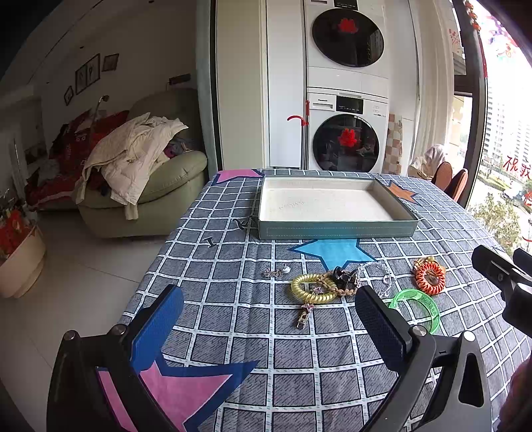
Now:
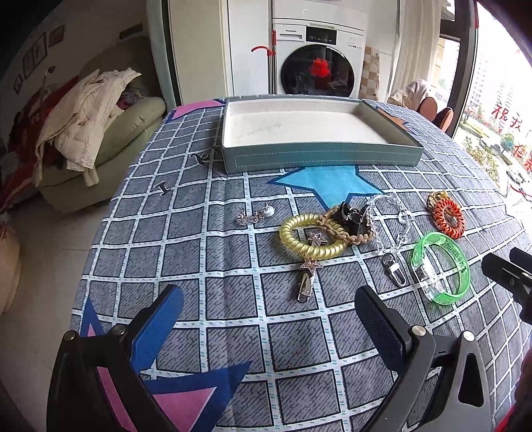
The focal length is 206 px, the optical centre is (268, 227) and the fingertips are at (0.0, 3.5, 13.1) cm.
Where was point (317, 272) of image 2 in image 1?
[312, 311]
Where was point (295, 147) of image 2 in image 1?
[312, 224]
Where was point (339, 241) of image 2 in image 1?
[330, 292]
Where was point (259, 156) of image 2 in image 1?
[285, 229]
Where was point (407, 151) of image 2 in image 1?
[403, 225]
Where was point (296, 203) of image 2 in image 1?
[306, 266]
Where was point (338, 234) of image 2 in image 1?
[330, 288]
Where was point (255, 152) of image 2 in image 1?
[282, 226]
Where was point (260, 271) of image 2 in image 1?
[275, 307]
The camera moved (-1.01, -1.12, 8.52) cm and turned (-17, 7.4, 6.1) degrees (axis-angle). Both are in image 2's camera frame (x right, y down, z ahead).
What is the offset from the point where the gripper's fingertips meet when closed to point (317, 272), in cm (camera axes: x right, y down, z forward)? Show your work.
In image 1: (312, 311)
Lens distortion: too large to triangulate
Depth by eye ≈ 15.2 cm
Right of the camera ≈ 3.8 cm
Down from the camera ≈ 3.5 cm
From the fingertips = (right, down, depth) − fingertips = (3.8, 3.5, 15.2) − (0.0, 3.5, 13.1) = (3.8, 0.0, 2.1) cm
Between the fingers? no
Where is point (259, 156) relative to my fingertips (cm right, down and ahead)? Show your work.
In image 1: (285, 229)
Lens distortion: too large to triangulate
Depth by eye ≈ 21.9 cm
Right of the camera ≈ -0.9 cm
Down from the camera ≈ -7.9 cm
From the fingertips = (right, down, depth) − fingertips = (-0.9, -7.9, 21.9) − (0.0, 3.5, 13.1) = (-0.9, -11.4, 8.8) cm
Between the fingers? no
